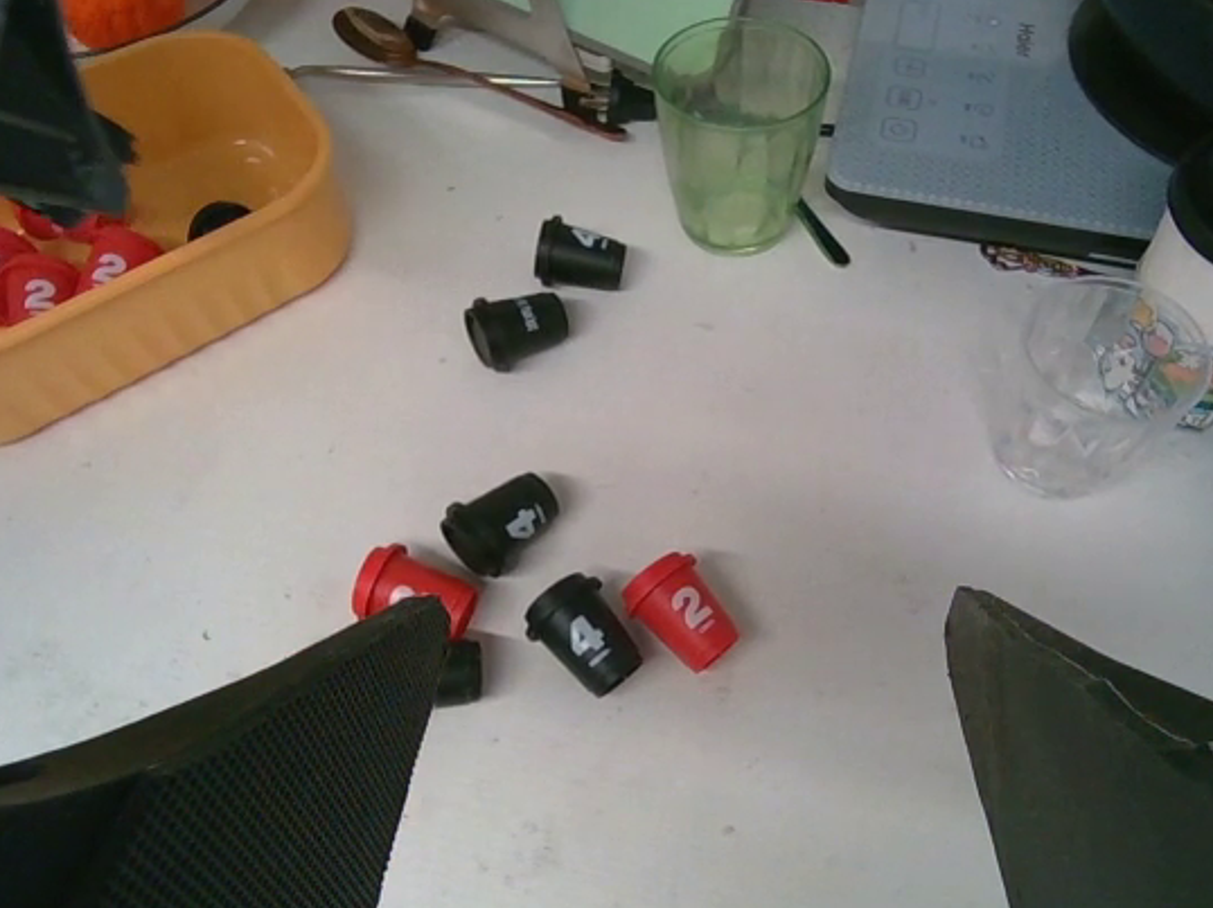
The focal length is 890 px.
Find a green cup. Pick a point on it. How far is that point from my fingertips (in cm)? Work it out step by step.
Where the fingertips would meet: pixel (662, 620), depth: about 14.9 cm
Green cup: pixel (742, 84), depth: about 44.9 cm
Ahead = object depth - fingertip depth = 44.9 - 14.9 = 30.0 cm
Right of the fingertips: about 2.9 cm
Down from the fingertips: about -23.6 cm
Total distance = sqrt(ahead^2 + right^2 + down^2) = sqrt(30.0^2 + 2.9^2 + (-23.6)^2) = 38.3 cm
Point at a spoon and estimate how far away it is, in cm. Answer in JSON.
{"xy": [361, 28], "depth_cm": 54.2}
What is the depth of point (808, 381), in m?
0.43
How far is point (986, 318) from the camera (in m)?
0.45
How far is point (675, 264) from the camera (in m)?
0.47
